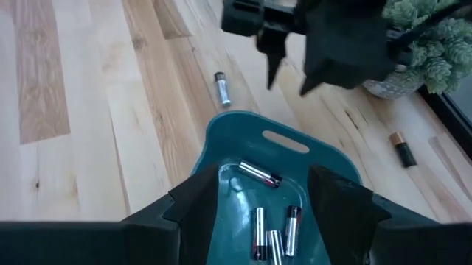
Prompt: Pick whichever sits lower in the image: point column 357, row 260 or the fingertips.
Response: point column 357, row 260

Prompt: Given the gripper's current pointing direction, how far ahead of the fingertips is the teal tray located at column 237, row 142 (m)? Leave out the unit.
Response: 0.132

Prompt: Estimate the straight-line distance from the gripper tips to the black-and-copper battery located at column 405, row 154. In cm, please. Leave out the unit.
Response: 29.6

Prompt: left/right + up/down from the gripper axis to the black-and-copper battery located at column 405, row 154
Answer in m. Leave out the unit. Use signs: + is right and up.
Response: (0.211, -0.082)

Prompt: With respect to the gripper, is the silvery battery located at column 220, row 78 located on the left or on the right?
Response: left

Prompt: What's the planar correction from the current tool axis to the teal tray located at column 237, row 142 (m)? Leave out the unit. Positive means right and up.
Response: (-0.013, -0.040)

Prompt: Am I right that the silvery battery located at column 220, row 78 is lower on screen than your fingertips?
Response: no

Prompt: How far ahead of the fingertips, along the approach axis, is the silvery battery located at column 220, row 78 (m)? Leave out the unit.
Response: 0.235

